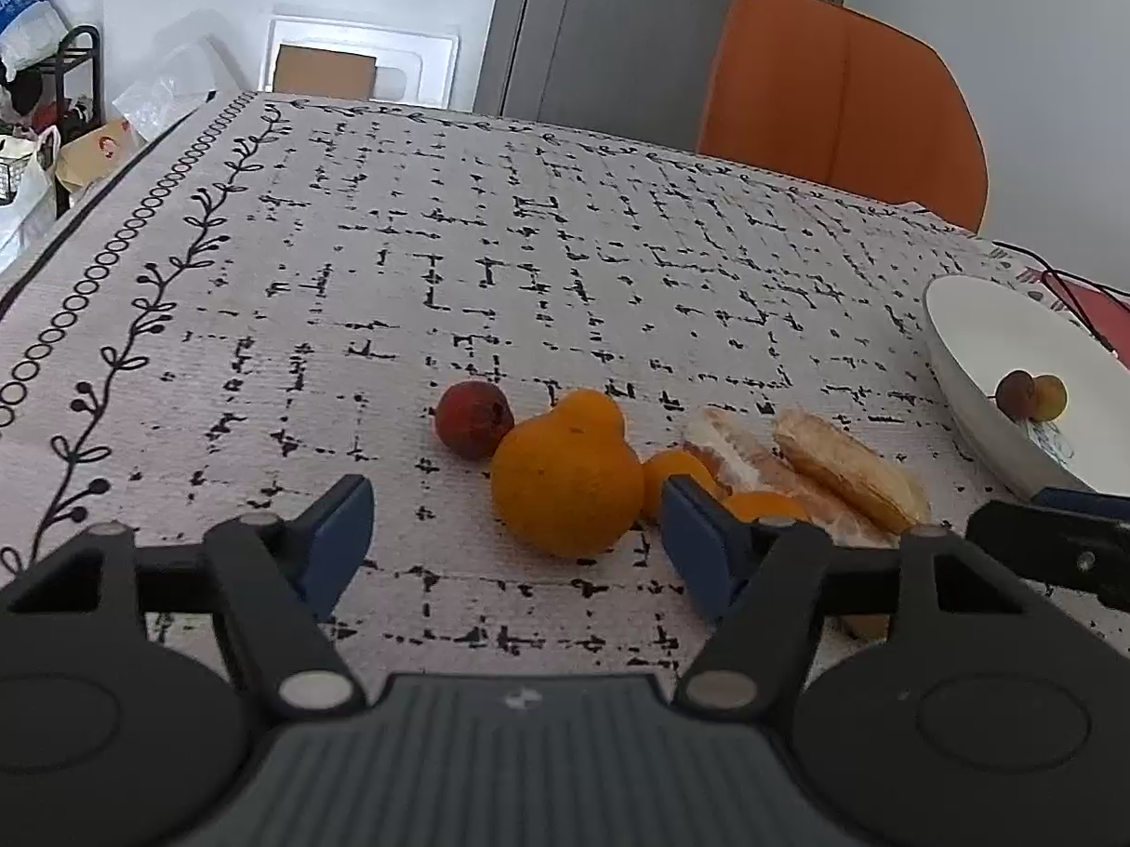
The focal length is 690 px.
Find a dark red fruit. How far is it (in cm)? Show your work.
Location: (474, 419)
Edge pixels: (448, 451), (496, 386)
Size in pixels = sqrt((496 - 448)**2 + (451 - 386)**2) = 81 px
Real size ~ 2.5 cm
Distance from the camera = focal length * real size / size in pixels = 690 * 2.5 / 81 = 21.3 cm
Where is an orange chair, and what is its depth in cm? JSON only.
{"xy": [844, 102], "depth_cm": 79.5}
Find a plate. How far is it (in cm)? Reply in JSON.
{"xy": [983, 326], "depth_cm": 33.7}
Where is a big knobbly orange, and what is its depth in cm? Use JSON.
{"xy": [567, 477], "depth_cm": 17.6}
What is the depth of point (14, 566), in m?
0.137
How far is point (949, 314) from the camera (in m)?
0.321
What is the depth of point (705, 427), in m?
0.231
